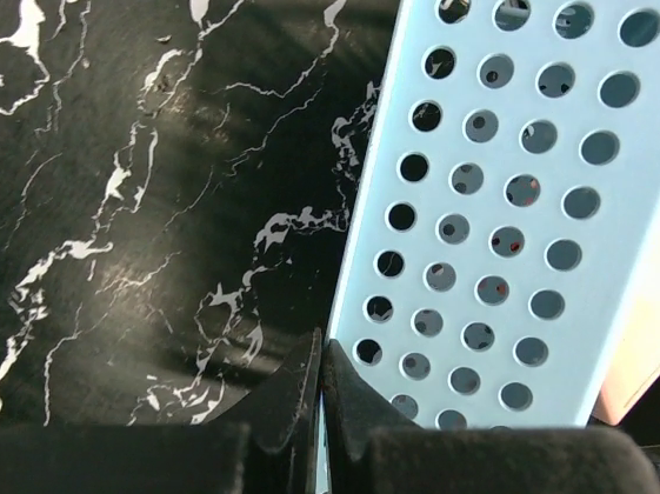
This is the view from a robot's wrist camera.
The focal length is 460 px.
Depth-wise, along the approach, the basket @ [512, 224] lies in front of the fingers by 0.017 metres.
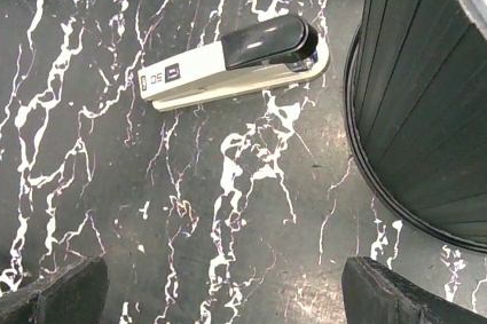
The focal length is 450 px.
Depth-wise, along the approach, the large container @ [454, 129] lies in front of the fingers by 0.015 metres.
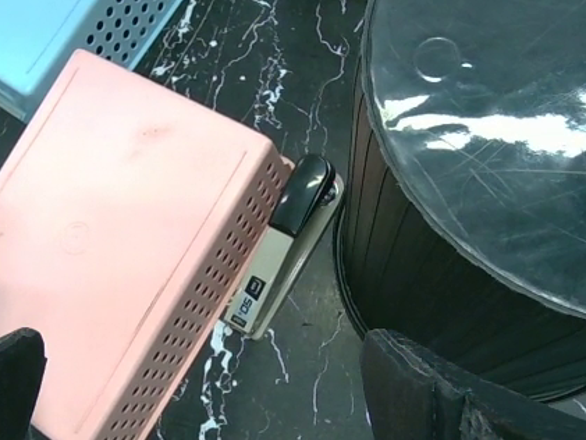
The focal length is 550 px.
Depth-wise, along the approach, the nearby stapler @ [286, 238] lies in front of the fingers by 0.200 metres.
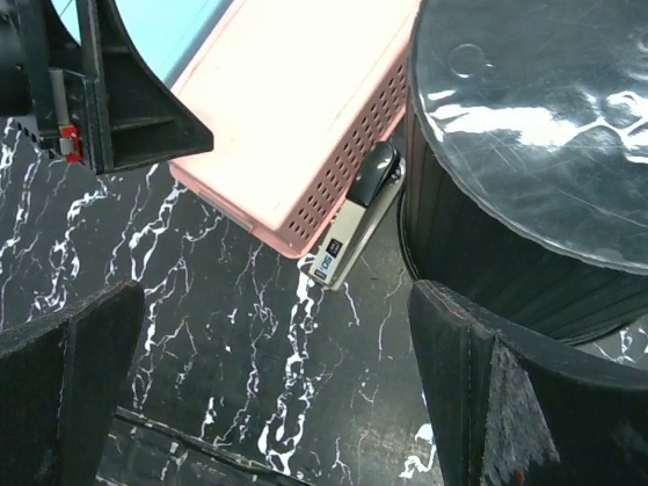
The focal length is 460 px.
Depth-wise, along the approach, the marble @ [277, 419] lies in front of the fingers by 0.066 metres.
